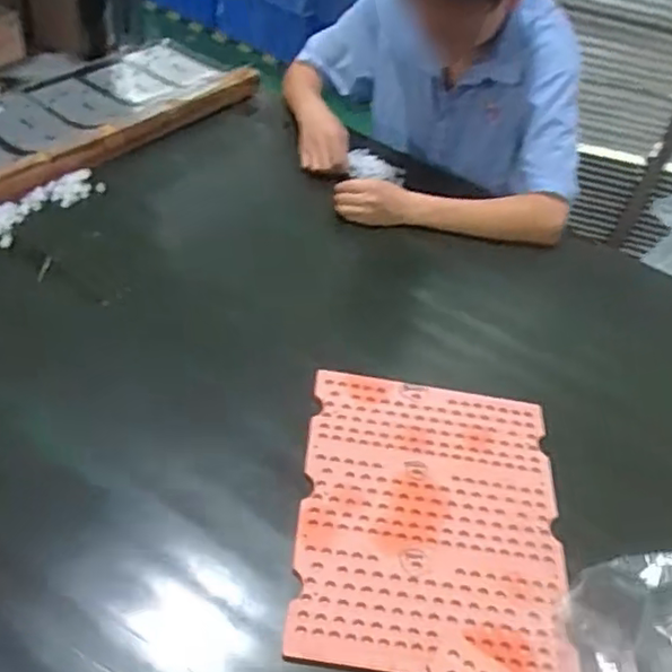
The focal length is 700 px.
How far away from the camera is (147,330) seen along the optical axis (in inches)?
35.84

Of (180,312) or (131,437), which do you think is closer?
(131,437)

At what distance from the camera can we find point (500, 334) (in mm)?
1019

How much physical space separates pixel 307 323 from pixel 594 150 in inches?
58.33

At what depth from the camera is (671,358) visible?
0.963 metres

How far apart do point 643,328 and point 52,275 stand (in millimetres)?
819

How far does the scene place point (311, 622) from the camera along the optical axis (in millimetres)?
645

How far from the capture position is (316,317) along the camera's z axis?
983mm

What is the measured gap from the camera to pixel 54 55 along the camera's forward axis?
59.80 inches

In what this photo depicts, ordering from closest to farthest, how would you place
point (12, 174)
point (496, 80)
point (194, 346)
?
point (194, 346) < point (12, 174) < point (496, 80)

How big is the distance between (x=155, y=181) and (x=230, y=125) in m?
0.248

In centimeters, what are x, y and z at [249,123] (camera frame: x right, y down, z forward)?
(-16.4, -39.1, 135.6)

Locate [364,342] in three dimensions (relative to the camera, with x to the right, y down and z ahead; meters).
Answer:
(0.039, 0.012, 0.975)

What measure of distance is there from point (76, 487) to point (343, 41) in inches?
37.87

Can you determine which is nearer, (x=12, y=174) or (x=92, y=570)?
(x=92, y=570)

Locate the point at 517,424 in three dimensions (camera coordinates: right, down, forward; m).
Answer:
(0.223, 0.110, 0.863)

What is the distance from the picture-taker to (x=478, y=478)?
79.7cm

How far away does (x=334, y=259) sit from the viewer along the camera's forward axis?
108.1cm

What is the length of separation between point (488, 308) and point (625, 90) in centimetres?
122.9

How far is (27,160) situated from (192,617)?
2.502 ft

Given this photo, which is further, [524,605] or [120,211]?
[120,211]

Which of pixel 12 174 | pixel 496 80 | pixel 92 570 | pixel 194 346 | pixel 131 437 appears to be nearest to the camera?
pixel 92 570

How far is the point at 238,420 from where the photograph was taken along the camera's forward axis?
82.5cm
